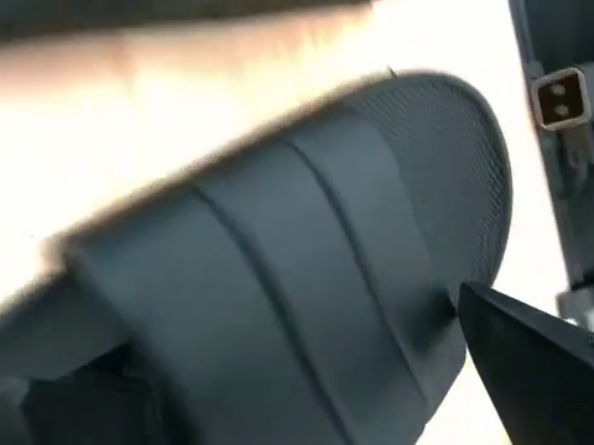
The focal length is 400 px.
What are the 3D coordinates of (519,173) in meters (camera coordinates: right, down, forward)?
(0.201, -0.044, 0.353)

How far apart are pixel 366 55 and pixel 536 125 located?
17.9 cm

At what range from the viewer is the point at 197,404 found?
7.8cm

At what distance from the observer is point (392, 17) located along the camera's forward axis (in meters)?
0.315

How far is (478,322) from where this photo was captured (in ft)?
0.309

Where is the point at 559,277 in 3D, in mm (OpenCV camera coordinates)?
(250, 52, 367)

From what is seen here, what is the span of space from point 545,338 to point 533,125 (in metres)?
0.352

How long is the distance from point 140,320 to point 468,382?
13.10 inches

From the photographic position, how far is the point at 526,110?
0.355 metres

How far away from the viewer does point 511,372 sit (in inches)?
3.20

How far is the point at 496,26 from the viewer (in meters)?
0.346

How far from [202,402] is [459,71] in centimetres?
34.1

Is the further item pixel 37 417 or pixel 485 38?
pixel 485 38

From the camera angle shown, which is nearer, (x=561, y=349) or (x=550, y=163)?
(x=561, y=349)

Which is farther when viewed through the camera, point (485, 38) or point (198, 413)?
point (485, 38)

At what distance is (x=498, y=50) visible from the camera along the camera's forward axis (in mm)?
346

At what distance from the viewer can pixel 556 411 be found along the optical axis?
0.069 m

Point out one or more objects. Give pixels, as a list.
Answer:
- ribbed strap (285, 272)
